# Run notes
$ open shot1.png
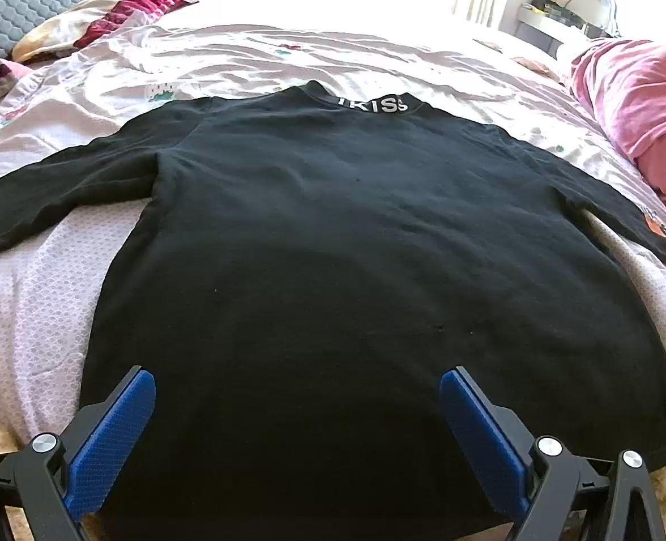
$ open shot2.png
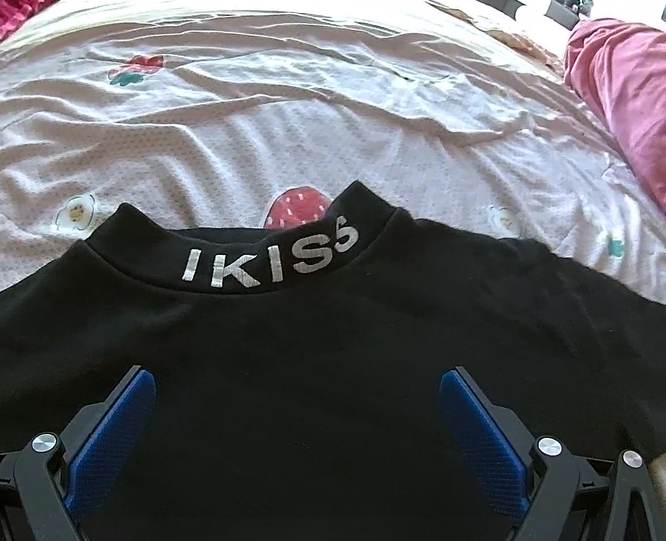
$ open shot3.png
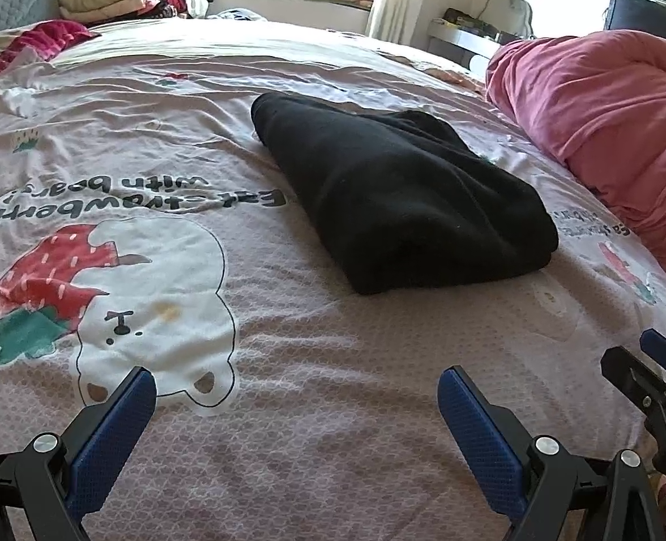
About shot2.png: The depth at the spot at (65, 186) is 17.3 centimeters.
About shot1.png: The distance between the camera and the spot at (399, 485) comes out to 14.1 centimeters.
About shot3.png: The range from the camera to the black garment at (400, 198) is 18.0 centimeters.
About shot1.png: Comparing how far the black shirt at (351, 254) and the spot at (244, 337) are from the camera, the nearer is the spot at (244, 337).
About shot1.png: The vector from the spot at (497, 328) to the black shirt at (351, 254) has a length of 10.2 centimeters.
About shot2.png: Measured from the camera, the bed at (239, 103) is 24.8 centimeters away.
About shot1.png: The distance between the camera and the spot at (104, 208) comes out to 21.3 centimeters.
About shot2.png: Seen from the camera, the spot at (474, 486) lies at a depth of 12.0 centimeters.
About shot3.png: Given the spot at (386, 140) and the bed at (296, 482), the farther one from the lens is the spot at (386, 140).
